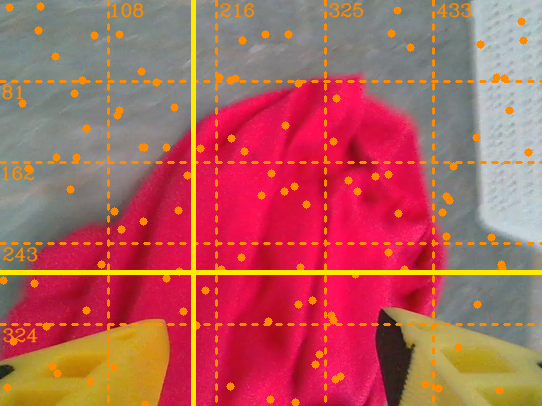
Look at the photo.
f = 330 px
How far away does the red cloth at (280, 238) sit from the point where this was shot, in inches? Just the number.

9.6

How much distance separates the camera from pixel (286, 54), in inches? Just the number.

10.1

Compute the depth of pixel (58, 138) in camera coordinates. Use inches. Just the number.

7.4

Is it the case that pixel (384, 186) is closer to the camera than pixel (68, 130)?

No

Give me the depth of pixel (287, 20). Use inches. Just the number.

10.1

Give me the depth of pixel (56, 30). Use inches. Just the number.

7.2

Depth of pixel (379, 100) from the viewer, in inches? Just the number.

12.2

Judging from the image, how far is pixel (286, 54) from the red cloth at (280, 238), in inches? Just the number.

5.6

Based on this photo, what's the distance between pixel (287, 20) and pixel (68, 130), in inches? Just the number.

6.9

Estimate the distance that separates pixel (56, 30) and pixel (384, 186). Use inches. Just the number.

9.8

